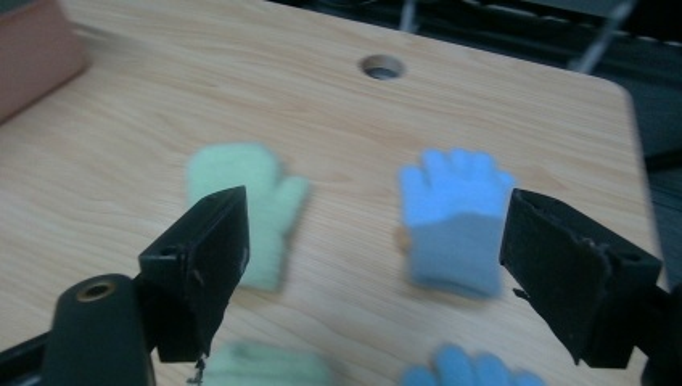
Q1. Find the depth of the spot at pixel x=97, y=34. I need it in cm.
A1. 40.0 cm

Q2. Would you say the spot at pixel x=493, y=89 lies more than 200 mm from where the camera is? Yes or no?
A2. yes

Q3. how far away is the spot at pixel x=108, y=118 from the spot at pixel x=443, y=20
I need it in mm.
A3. 1754 mm

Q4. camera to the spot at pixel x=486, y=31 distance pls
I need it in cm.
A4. 169.0 cm

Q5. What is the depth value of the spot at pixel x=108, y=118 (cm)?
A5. 31.3 cm

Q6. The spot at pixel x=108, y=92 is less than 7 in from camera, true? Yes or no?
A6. no

